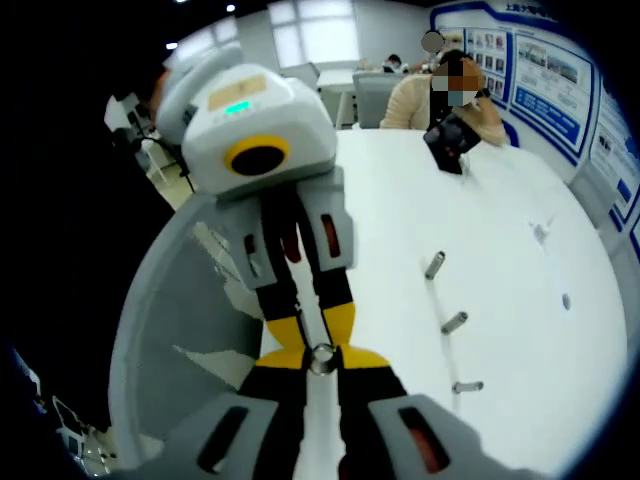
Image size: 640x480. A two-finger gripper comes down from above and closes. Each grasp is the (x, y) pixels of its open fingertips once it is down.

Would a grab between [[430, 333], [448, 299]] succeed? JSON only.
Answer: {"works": false, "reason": "slips"}

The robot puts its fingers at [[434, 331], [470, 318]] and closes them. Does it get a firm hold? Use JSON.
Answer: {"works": true}

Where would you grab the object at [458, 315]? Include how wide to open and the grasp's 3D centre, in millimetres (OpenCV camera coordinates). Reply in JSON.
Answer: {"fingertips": [[440, 306], [465, 341]], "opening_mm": 60, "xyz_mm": [164, 97, 215]}

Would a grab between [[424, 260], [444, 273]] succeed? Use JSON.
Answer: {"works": true}

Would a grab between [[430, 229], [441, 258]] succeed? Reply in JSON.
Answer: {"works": false, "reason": "misses"}

